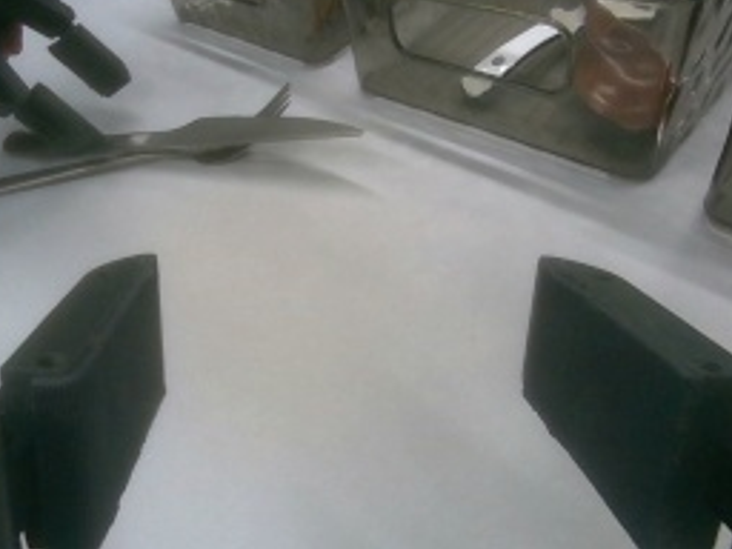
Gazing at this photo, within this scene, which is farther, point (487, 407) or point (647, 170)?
point (647, 170)

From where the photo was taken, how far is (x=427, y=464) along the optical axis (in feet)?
0.637

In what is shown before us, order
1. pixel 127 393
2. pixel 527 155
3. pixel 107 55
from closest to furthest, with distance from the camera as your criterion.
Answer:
1. pixel 127 393
2. pixel 527 155
3. pixel 107 55

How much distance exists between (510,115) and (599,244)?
0.068 metres

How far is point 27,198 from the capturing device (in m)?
0.312

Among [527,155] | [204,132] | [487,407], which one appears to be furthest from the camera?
[204,132]

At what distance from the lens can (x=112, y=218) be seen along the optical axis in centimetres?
29.1

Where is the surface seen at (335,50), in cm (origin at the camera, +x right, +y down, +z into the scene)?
(-1.8, -12.7, 34.9)

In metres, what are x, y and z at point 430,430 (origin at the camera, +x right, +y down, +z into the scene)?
(0.019, 0.049, 0.201)

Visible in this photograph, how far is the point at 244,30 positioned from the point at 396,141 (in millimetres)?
144

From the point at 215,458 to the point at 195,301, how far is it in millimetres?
71

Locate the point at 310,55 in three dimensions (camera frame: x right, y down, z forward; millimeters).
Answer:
(-32, -123, 343)

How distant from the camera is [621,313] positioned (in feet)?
0.277

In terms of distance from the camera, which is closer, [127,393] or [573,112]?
[127,393]

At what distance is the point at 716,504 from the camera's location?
3.00 inches

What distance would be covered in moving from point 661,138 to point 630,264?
50 millimetres

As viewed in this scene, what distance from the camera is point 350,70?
34.1 centimetres

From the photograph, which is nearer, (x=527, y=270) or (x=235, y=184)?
(x=527, y=270)

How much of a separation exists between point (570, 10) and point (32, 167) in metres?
0.283

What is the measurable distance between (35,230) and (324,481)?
0.665 ft

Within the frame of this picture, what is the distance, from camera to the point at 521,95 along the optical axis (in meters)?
0.257

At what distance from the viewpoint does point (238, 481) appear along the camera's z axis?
198 millimetres

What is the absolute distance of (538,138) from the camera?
0.878 ft
